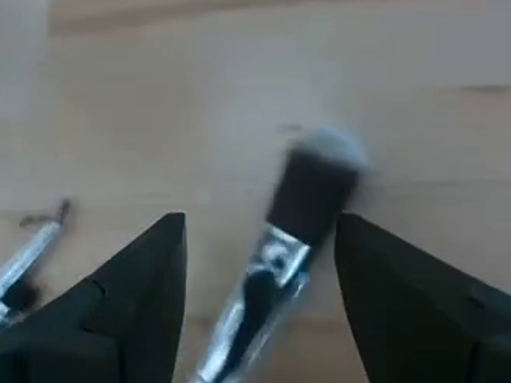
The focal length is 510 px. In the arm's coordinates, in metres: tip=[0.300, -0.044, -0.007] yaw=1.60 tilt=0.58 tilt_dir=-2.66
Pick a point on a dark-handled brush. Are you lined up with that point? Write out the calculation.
Dark-handled brush: at (293, 211)
Where the gripper would land: (272, 228)
Offset right in the picture ~ 0.005 m
Offset up in the picture ~ 0.004 m
Picture right, in the arm's axes = (cos(yaw), sin(yaw)) = (cos(1.60), sin(1.60)) = (-0.029, 1.000)
Picture up, in the arm's axes = (-sin(yaw), cos(yaw)) = (-1.000, -0.029)
Move = offset right * picture right + offset up * picture up = 0.005 * (-0.029, 1.000) + 0.004 * (-1.000, -0.029) = (-0.004, 0.005) m
New position = tip + move = (0.300, -0.044) + (-0.004, 0.005) = (0.296, -0.039) m
Length of the move = sqrt((-0.004)**2 + 0.005**2) = 0.006 m
Lined up (within 0.02 m)? 0.006 < 0.02, so yes
